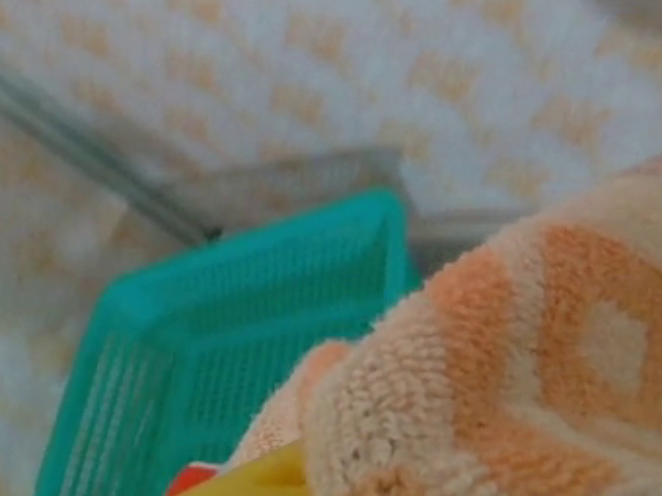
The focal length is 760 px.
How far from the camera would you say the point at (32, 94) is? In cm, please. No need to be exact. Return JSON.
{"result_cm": 74}
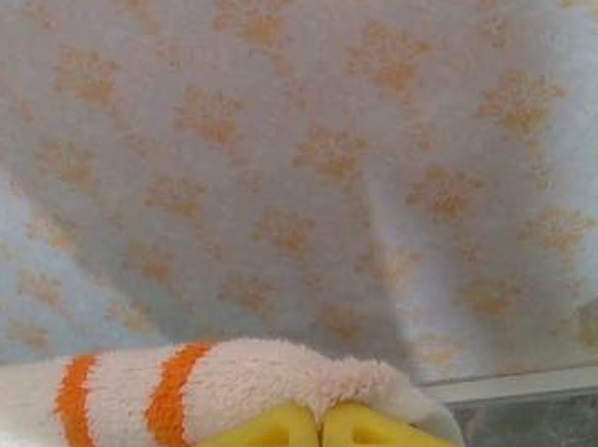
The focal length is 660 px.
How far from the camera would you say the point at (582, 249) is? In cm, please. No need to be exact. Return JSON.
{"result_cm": 51}
